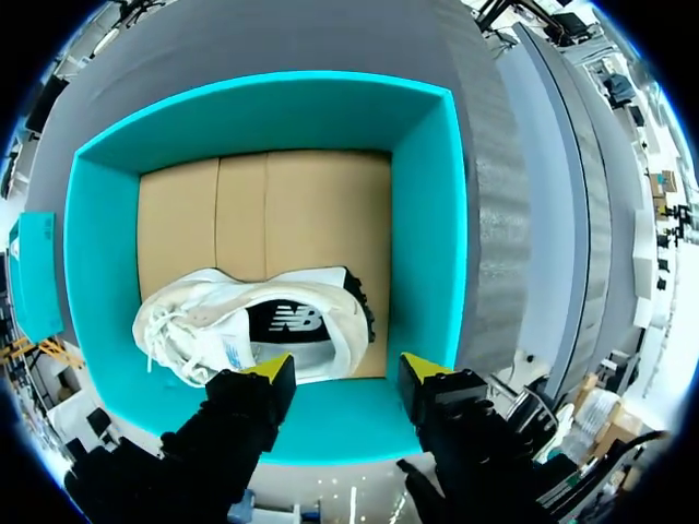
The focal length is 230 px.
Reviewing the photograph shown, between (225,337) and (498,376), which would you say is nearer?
(225,337)

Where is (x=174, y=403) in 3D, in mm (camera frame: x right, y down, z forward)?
(-196, 154, 171)

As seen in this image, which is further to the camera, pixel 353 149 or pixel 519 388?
pixel 519 388

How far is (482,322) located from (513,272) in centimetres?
9.7

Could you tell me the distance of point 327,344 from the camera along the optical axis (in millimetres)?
210

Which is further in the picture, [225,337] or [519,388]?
[519,388]

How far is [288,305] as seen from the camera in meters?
0.211

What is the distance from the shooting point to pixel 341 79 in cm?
11.2

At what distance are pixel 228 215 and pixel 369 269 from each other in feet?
0.578

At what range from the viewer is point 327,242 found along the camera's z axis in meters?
0.254

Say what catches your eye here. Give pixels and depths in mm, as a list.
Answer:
- beige sneaker (257, 326): 214 mm

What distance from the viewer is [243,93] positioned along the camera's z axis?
0.114m

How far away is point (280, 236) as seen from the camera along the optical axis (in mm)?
247

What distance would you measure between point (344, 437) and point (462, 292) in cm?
16.4

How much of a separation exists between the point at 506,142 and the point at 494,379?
4.064 ft

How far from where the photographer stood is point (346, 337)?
155mm

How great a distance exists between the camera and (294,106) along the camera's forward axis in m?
0.145

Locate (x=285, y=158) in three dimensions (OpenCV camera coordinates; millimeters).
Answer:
(-71, -125, 238)
